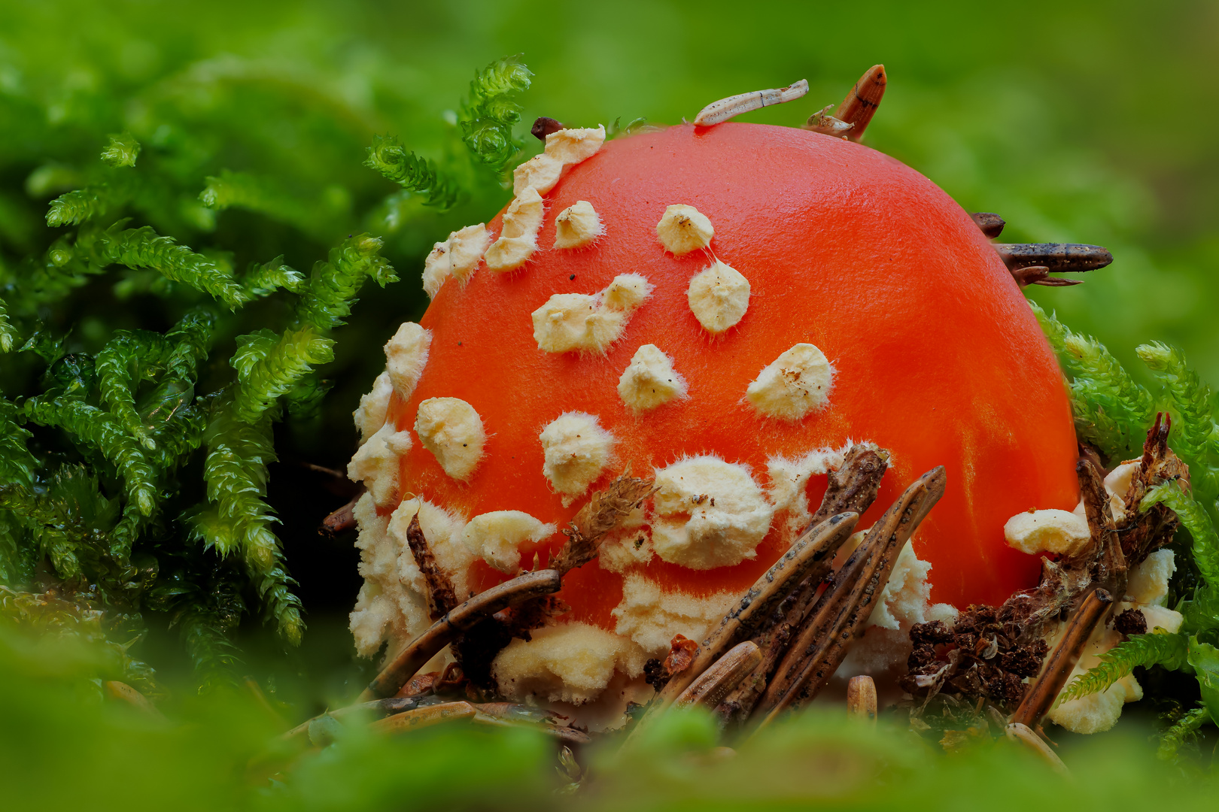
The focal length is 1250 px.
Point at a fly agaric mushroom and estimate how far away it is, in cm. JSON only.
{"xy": [703, 392], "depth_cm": 7.9}
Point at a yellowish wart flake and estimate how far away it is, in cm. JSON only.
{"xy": [564, 664], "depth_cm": 7.8}
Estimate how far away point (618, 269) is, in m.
0.08
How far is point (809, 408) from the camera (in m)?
0.08
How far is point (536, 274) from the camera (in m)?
0.09
